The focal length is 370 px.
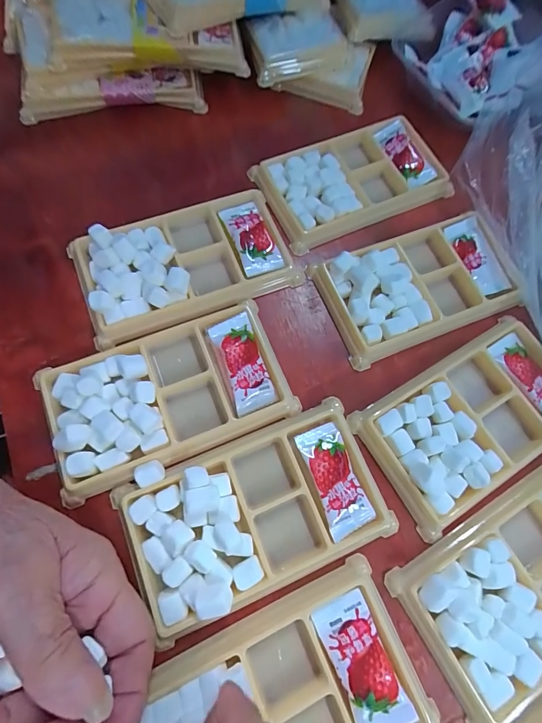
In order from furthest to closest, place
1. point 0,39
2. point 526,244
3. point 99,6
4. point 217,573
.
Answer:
point 0,39 > point 99,6 > point 526,244 > point 217,573

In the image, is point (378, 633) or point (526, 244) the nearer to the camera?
point (378, 633)

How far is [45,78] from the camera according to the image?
265mm

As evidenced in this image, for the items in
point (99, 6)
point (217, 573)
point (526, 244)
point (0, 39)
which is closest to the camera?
point (217, 573)

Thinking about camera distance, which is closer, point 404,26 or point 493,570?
point 493,570

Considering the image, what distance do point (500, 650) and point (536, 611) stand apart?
0.091 ft

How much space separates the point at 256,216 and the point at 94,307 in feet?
0.402

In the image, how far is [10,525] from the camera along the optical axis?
139mm

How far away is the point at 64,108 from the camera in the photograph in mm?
278

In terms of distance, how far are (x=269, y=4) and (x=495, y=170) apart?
214 mm

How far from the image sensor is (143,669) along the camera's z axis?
0.156m

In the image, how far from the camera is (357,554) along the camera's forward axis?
200 millimetres

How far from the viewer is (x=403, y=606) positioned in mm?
190

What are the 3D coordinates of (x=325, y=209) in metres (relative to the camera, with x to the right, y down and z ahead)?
(0.038, -0.105, 0.255)

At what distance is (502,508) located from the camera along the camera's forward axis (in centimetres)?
20.7

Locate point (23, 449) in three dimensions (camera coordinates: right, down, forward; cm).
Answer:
(-13.9, 4.9, 20.6)

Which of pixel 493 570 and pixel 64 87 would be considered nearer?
pixel 493 570

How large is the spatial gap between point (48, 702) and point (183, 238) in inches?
9.67

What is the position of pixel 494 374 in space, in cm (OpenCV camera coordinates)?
(14.1, 0.8, 23.1)

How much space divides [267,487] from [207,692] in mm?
94

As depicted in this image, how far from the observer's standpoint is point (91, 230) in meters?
0.226

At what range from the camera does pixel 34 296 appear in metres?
0.238

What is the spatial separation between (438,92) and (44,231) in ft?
1.029
